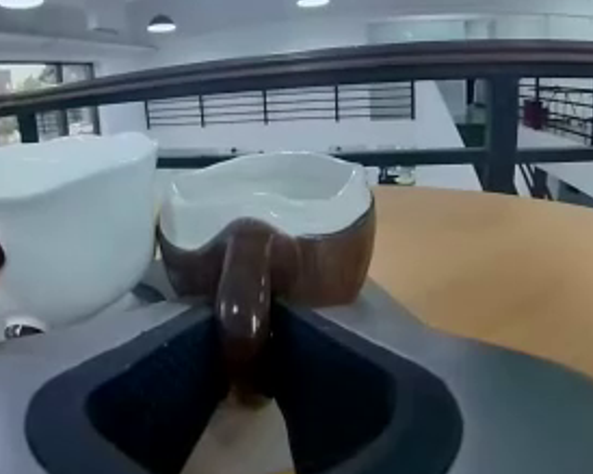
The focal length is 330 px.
Please tell me the depth of the white cup at x=48, y=234 as seen from the camera. -> 9.0 cm
What's the camera depth reading for point x=94, y=102? -> 70.4 cm
Camera-wise, point x=494, y=336 or point x=117, y=239, which is closer? -> point x=117, y=239
Point x=94, y=102 is how far from the white cup at x=48, y=234? -> 82.9 cm
Using depth, how far is point x=427, y=245 from point x=516, y=1? -> 644.3 cm
